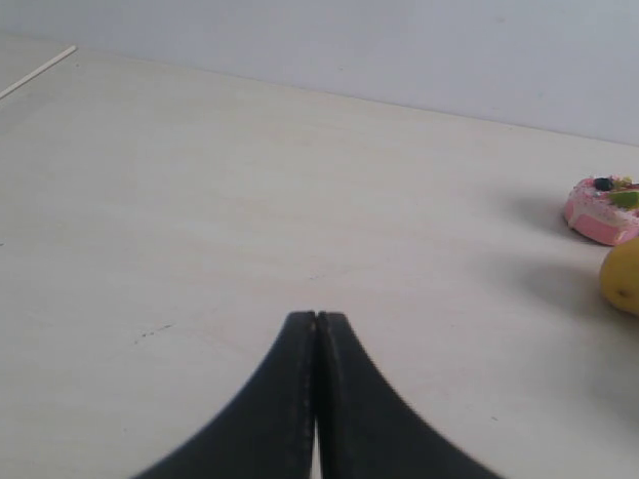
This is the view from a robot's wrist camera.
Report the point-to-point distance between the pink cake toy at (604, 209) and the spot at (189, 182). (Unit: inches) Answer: 14.3
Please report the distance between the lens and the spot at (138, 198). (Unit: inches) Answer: 16.9
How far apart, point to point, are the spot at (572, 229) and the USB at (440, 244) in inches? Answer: not visible
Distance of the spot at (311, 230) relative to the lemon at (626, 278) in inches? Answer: 9.2
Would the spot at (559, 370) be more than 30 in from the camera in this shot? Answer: nope
